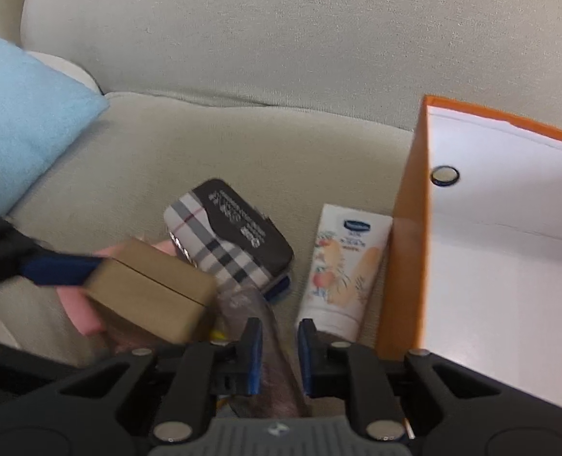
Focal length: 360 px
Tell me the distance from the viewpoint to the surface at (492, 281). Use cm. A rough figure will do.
Somewhere near 24 cm.

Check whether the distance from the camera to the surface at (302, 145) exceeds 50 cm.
No

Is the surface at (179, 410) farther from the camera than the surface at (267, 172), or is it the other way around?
I think the surface at (267, 172).

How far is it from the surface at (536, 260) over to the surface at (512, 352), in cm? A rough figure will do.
I'd say 9 cm.

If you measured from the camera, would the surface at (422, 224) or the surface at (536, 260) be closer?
The surface at (422, 224) is in front.

